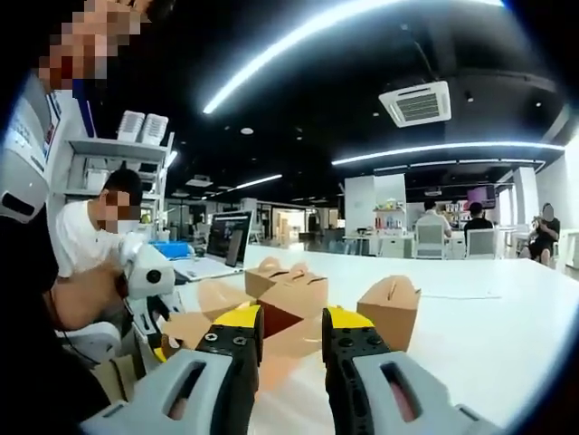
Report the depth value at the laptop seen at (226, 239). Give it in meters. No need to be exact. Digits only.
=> 0.85
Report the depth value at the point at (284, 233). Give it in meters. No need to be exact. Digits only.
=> 5.30
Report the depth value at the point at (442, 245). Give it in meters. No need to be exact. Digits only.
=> 2.01
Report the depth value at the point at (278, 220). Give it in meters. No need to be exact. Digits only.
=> 5.32
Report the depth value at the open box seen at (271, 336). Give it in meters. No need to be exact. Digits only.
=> 0.17
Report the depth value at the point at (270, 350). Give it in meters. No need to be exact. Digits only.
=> 0.14
